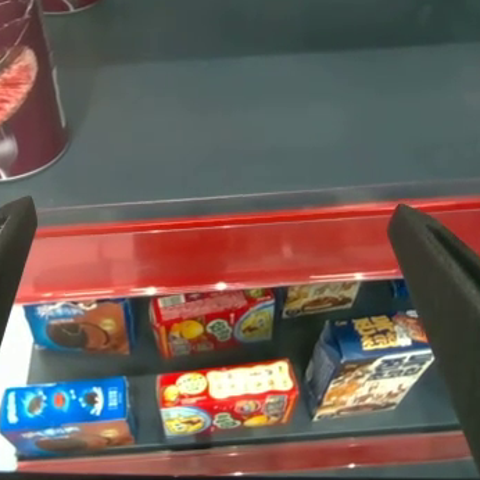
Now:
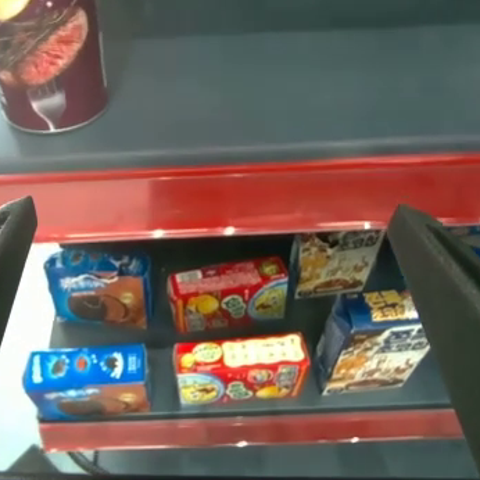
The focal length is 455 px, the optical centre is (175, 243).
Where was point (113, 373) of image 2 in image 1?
[92, 410]
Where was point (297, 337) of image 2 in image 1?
[285, 364]
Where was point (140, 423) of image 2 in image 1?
[125, 457]
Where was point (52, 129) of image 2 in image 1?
[3, 177]
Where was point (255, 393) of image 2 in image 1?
[243, 422]
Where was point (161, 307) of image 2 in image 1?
[144, 332]
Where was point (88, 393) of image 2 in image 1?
[67, 431]
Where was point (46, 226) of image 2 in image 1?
hidden
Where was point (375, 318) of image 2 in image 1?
[365, 346]
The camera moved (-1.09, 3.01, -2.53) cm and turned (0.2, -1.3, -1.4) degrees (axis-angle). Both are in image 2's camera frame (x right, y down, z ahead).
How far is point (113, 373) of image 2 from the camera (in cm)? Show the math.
Same point in image 1: (92, 410)
Lens distortion: small
Without the rotation = (92, 410) rotated by (-0.2, 1.3, 1.4) degrees = (98, 409)
Parallax in y = 409 - 373 = 36 px
Pixels from centre = 409 - 243 = 166 px
Depth = (focal length · move down - pixels from centre · move ahead) / parallax = (455 · 3.01 - 166 · (-2.53)) / 36 = (1369.55 - (-419.98)) / 36 = 1789.53 / 36 = 49.7 cm
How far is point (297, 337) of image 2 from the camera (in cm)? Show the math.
Same point in image 1: (285, 364)
Lens distortion: small
Without the rotation = (285, 364) rotated by (-0.2, 1.3, 1.4) degrees = (293, 369)
Parallax in y = 369 - 337 = 32 px
Pixels from centre = 369 - 243 = 126 px
Depth = (focal length · move down - pixels from centre · move ahead) / parallax = (455 · 3.01 - 126 · (-2.53)) / 32 = (1369.55 - (-318.78)) / 32 = 1688.33 / 32 = 52.8 cm
